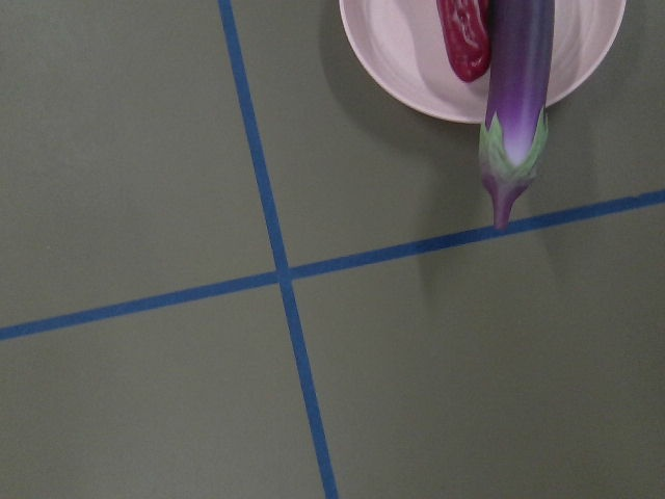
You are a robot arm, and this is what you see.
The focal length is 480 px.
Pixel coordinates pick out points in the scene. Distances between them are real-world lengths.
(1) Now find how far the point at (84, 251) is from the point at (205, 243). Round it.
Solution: 10 cm
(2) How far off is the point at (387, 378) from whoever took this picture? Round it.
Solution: 38 cm
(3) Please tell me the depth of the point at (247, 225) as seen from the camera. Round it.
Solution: 39 cm
